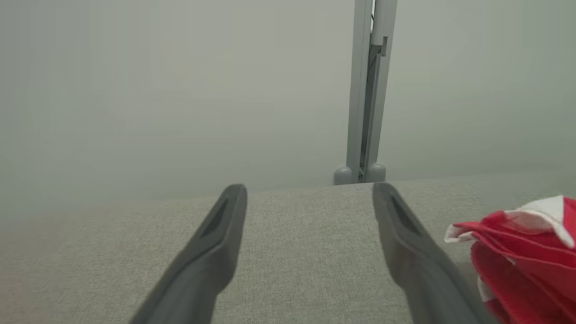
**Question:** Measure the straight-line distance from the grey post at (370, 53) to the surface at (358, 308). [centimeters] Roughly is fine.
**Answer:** Estimated: 49 cm.

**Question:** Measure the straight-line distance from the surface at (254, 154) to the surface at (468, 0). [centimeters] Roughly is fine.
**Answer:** Estimated: 49 cm.

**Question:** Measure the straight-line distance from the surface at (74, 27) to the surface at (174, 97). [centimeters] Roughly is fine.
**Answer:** Estimated: 18 cm.

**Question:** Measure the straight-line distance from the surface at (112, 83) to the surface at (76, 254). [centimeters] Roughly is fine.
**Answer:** Estimated: 38 cm.

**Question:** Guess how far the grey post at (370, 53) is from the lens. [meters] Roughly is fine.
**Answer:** Roughly 0.59 m.

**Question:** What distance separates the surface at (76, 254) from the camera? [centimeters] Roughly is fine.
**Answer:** Depth: 30 cm.

